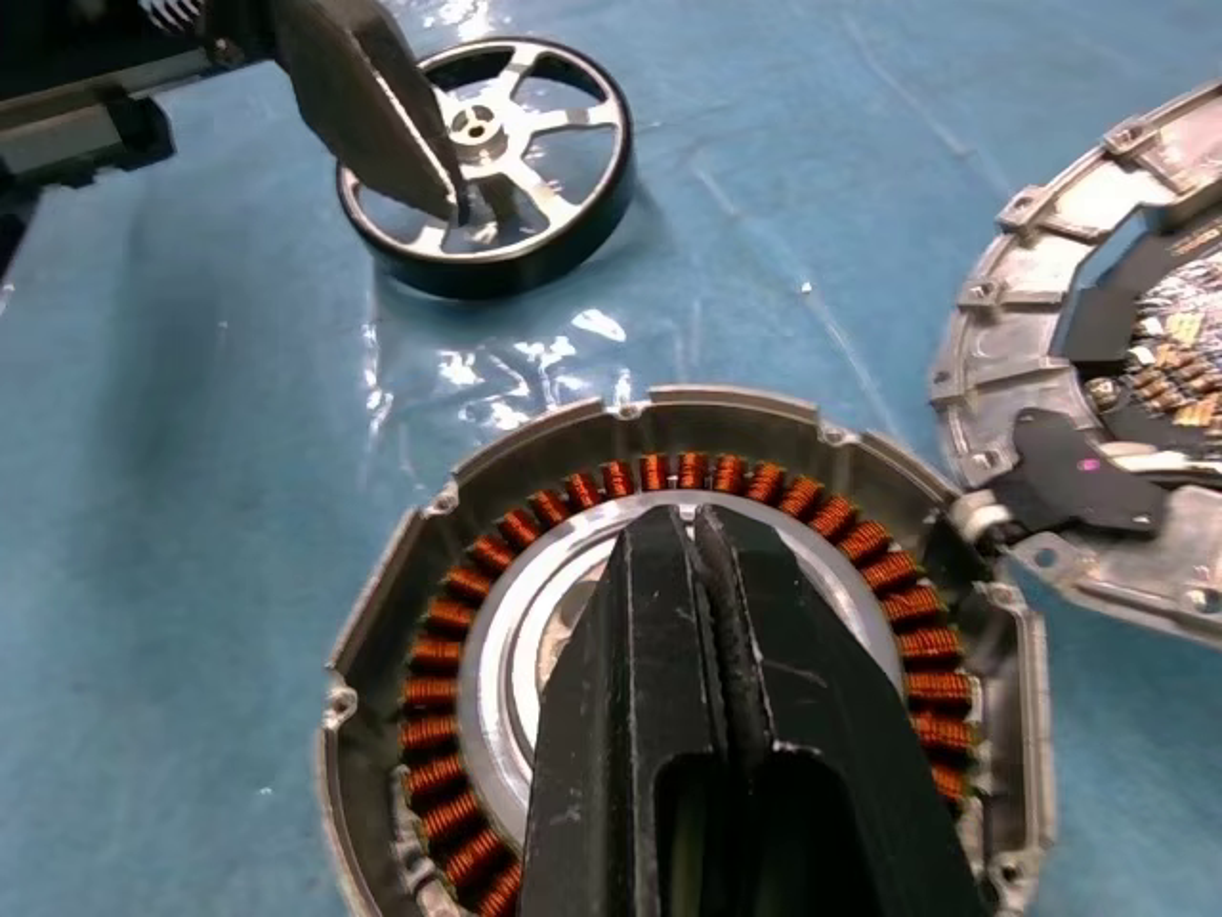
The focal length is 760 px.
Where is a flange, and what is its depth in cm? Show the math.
Position in the image: (493, 132)
Opposite edges: (408, 284), (588, 58)
Apparent span = √((588 - 408)² + (284 - 58)²) = 289 px
True span ≈ 8.1 cm
Distance = focal length · true span / apparent span = 760 · 8.1 / 289 = 21.3 cm
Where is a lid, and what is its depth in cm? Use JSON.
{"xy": [1075, 390], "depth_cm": 10.4}
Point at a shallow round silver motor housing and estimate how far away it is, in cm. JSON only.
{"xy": [531, 606], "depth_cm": 11.1}
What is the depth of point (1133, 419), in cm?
10.1
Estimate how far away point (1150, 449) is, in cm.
9.5
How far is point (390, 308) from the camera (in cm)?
20.8
